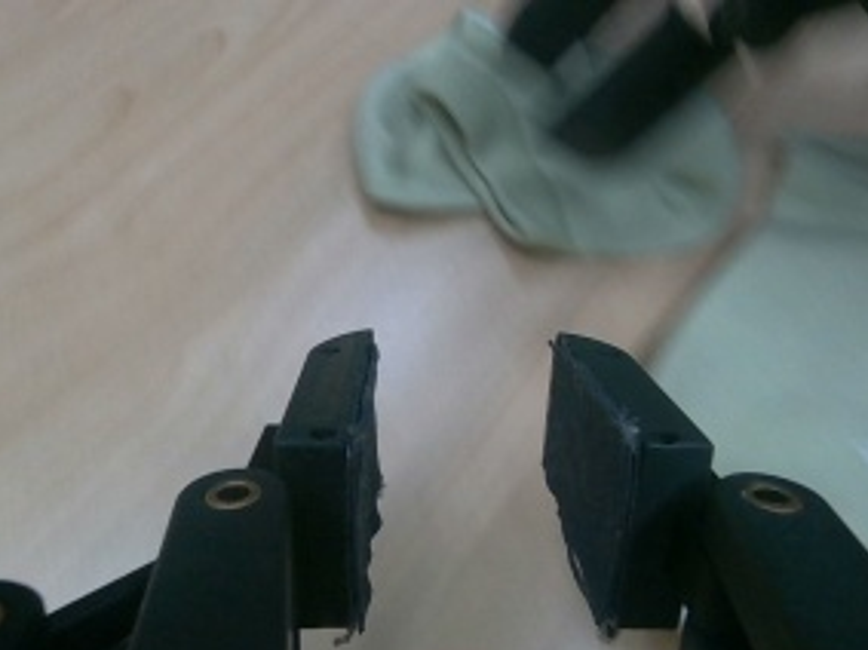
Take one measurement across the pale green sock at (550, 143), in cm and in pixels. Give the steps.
Real size ~ 12.2 cm
Edges: (367, 93), (733, 194)
Size in the image = sqrt((733 - 367)**2 + (194 - 93)**2) = 380 px
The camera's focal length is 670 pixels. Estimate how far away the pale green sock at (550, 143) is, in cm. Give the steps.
Distance = focal length * real size / size in the image = 670 * 12.2 / 380 = 21.5 cm
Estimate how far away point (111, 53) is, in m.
0.24
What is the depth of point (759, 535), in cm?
6.5
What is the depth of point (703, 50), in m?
0.13
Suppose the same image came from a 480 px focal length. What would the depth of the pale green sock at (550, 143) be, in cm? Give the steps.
Distance = focal length * real size / size in the image = 480 * 12.2 / 380 = 15.4 cm
